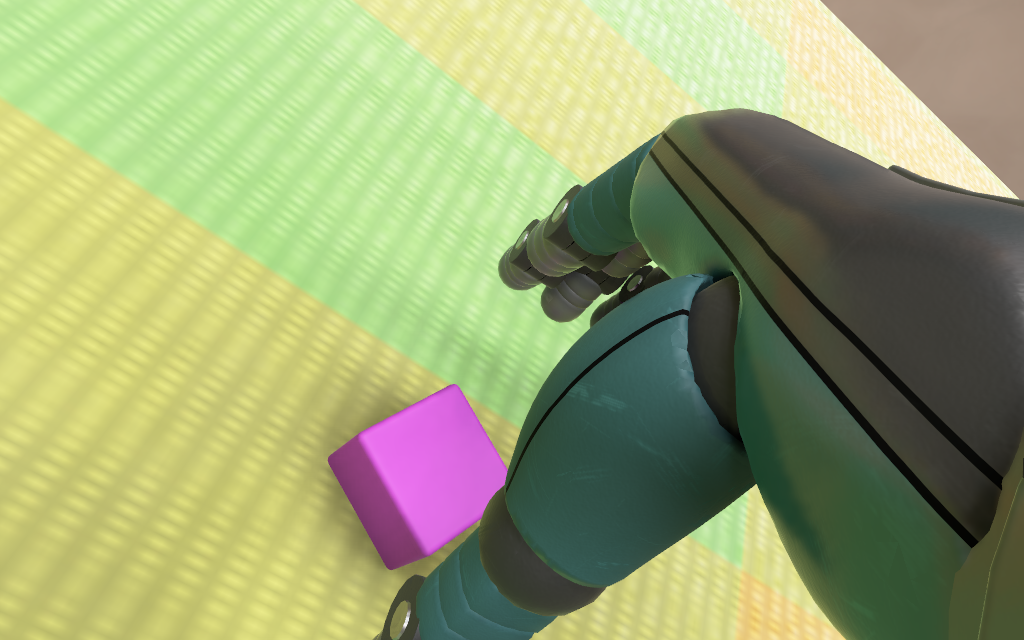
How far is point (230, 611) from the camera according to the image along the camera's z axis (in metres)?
0.184

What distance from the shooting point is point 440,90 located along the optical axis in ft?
1.019

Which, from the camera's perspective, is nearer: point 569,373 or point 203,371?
point 569,373

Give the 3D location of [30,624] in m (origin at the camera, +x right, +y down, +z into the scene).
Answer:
(-0.106, 0.067, 0.161)

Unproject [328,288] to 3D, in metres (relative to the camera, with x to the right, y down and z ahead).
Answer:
(-0.060, -0.010, 0.239)

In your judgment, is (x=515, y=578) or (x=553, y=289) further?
(x=553, y=289)

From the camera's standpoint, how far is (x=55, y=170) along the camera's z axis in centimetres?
20.6

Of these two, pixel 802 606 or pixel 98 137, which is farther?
pixel 802 606

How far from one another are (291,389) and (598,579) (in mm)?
138

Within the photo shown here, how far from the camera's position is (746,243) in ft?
0.294

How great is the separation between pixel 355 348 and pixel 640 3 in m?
0.318

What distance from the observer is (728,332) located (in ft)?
0.283

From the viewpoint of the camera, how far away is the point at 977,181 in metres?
0.666

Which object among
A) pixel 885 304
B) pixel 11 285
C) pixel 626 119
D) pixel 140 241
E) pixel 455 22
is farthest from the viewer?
pixel 626 119

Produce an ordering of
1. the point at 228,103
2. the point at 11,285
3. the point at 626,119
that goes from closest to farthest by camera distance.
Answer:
the point at 11,285 < the point at 228,103 < the point at 626,119

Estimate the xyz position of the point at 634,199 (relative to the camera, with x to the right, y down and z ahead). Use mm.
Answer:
(21, -21, 127)

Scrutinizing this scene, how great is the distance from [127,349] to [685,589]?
0.204m

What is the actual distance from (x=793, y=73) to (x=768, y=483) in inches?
20.75

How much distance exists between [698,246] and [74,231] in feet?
0.583

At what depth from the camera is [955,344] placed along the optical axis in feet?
0.198

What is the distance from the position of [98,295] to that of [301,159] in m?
0.084

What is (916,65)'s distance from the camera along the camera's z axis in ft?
9.567

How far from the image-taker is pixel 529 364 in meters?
0.274
